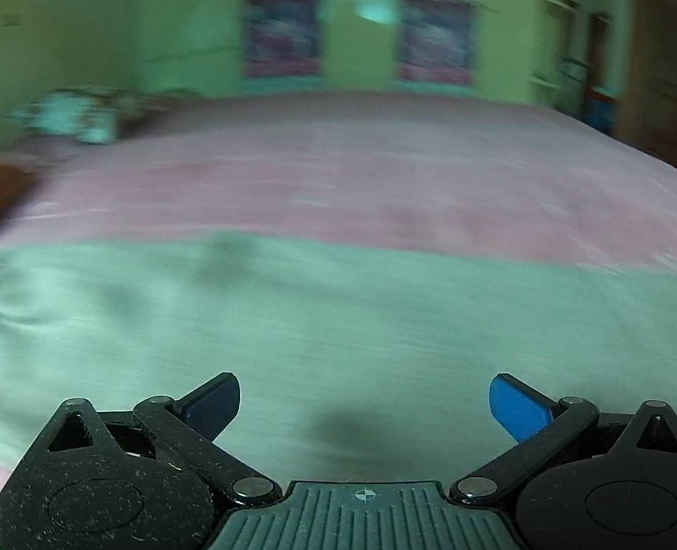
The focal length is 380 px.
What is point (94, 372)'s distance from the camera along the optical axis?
205 millimetres

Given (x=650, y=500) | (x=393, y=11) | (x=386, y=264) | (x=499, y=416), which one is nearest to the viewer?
(x=650, y=500)

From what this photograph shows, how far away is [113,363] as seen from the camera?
0.212 meters

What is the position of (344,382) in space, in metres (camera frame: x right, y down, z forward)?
(0.003, 0.057, 0.202)

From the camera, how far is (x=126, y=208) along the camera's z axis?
44.8 centimetres

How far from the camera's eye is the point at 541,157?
605 millimetres

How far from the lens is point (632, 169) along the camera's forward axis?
58.3cm

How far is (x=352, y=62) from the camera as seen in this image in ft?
5.469

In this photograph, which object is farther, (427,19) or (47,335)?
(427,19)

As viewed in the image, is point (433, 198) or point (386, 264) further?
point (433, 198)

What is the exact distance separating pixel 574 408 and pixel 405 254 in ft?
0.781

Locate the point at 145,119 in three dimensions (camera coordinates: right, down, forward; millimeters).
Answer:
(-597, -477, 1005)

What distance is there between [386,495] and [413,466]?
10.8 cm

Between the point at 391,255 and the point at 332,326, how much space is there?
100mm

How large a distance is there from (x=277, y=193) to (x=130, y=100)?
2.697 feet

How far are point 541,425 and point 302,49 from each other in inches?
75.95

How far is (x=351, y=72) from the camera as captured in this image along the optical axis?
169.6cm

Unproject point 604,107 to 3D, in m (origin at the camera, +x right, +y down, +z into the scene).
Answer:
(3.547, -2.334, 3.932)

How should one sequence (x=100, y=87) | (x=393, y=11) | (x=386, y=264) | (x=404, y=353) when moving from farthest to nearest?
(x=393, y=11)
(x=100, y=87)
(x=386, y=264)
(x=404, y=353)

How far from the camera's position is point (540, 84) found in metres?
1.793

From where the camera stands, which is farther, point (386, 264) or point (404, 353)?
point (386, 264)

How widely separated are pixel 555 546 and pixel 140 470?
0.074 meters

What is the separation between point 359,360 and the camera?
0.215 meters
